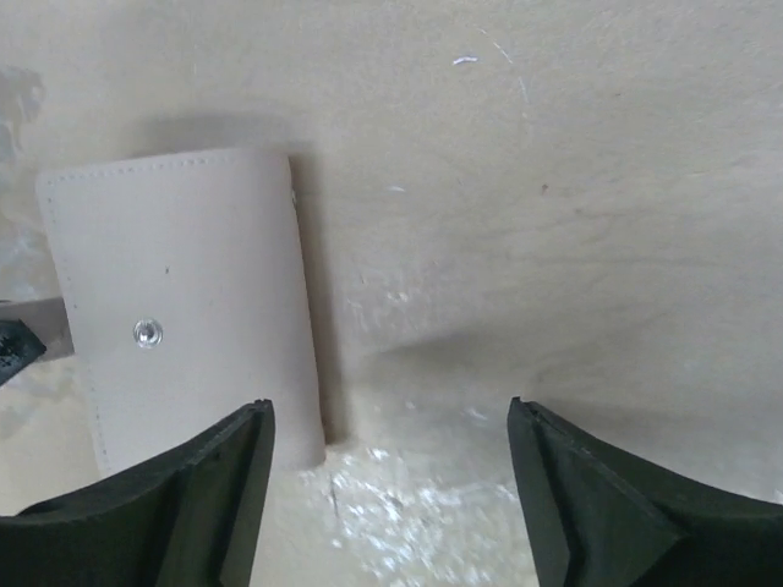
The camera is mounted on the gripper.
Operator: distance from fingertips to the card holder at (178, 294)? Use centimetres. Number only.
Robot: 7.2
